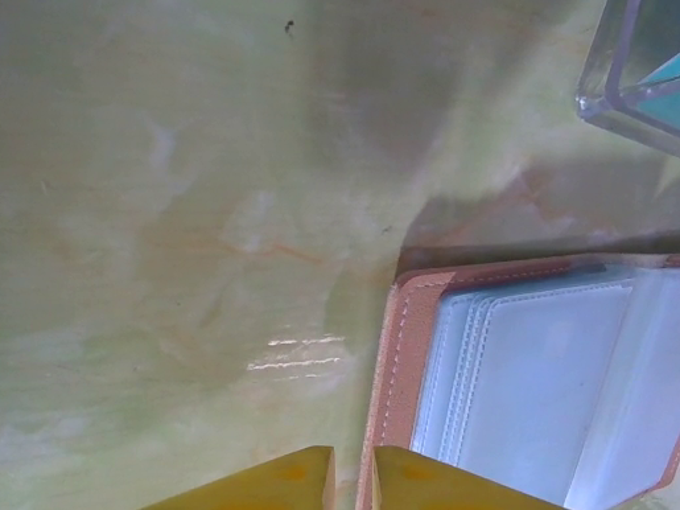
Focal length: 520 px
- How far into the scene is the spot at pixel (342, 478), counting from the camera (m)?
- 0.129 m
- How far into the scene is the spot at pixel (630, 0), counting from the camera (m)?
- 0.122 m
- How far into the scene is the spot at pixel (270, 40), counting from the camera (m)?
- 0.086 m
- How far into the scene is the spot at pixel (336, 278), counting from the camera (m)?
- 0.107 m
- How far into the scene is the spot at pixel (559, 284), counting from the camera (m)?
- 0.128 m
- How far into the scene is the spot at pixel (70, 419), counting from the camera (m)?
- 0.090 m
